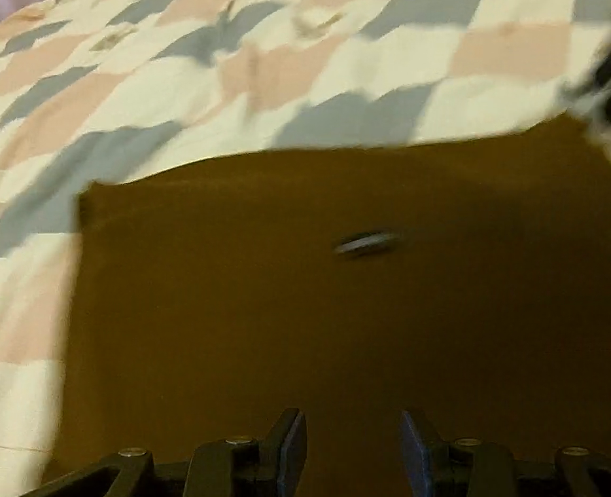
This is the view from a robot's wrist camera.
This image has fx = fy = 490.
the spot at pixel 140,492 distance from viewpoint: 8.3 centimeters.
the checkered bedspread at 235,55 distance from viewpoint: 50.6 centimeters.
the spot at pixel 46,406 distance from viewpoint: 27.8 centimeters.
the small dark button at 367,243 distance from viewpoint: 28.7 centimeters.
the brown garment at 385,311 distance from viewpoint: 25.7 centimeters.
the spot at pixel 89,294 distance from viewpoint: 30.3 centimeters.
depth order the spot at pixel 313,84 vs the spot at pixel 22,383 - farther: The spot at pixel 313,84.
